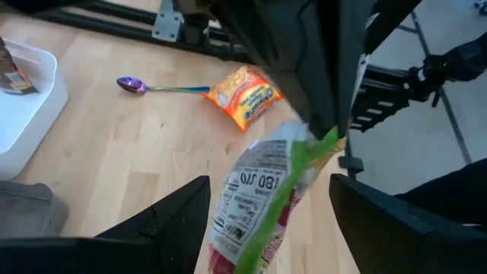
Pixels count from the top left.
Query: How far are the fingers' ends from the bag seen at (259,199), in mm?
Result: 9
